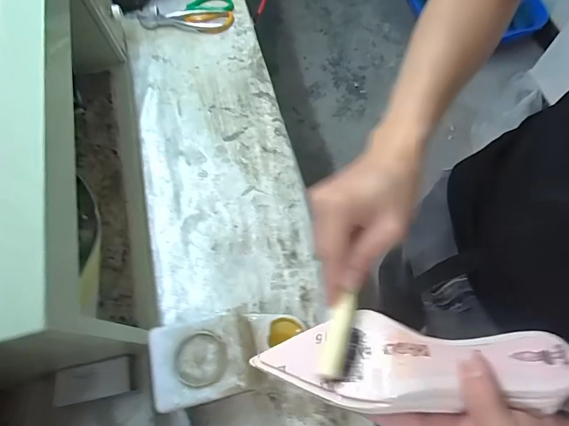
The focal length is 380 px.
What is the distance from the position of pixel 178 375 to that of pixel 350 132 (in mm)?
1196

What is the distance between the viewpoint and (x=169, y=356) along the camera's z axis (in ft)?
1.572

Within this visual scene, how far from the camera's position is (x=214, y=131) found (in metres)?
0.729

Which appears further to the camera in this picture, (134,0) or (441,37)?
(134,0)

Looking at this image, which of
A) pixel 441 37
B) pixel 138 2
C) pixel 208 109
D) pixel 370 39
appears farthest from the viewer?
pixel 370 39

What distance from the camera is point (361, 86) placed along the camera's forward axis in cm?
152.2

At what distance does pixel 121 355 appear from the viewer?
56.6 centimetres

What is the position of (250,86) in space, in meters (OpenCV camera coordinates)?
(-0.066, -0.249, 0.756)

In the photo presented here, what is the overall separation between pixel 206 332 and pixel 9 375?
0.304 meters

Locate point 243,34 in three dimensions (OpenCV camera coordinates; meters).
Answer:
(-0.085, -0.375, 0.810)

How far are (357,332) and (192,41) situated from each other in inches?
28.11

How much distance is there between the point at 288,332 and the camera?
22.33 inches

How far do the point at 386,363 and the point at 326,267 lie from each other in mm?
85

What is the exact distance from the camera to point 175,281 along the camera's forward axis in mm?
625

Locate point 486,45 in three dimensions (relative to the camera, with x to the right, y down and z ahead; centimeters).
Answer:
(19.1, -15.8, 35.4)

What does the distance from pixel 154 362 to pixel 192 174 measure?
1.098 feet

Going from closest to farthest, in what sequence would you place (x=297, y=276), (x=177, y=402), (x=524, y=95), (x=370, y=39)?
(x=177, y=402)
(x=297, y=276)
(x=524, y=95)
(x=370, y=39)

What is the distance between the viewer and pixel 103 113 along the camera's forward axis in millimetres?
714

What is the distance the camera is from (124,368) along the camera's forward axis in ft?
1.845

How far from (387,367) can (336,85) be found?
136.2 cm

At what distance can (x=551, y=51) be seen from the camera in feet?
4.295

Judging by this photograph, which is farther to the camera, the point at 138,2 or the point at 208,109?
the point at 138,2
